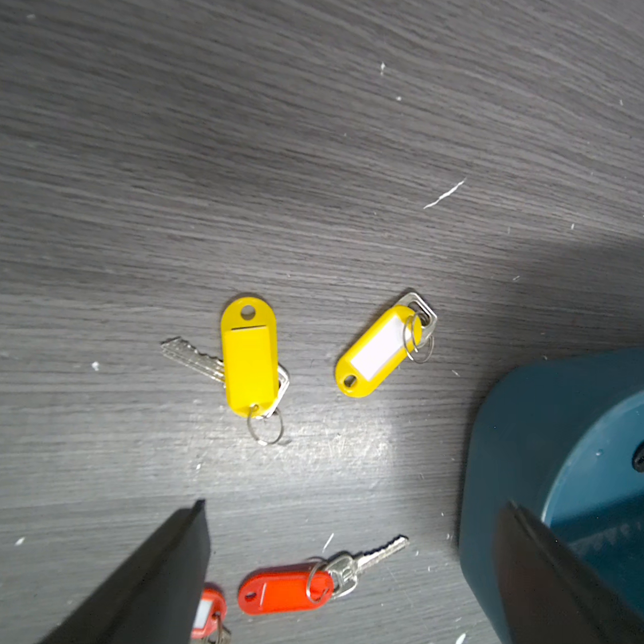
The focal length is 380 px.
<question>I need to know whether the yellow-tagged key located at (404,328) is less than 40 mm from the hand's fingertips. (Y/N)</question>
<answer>N.</answer>
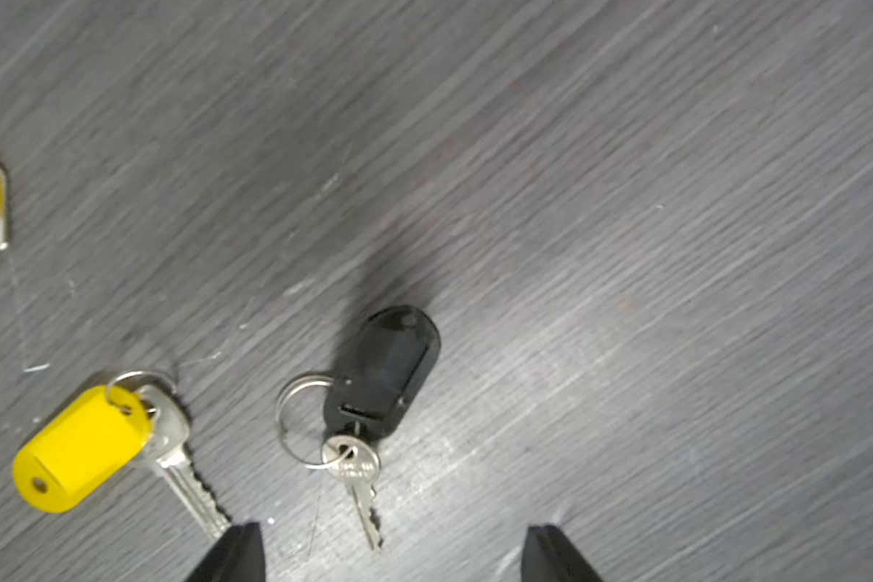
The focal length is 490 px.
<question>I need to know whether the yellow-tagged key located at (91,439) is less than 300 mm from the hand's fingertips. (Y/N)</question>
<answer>Y.</answer>
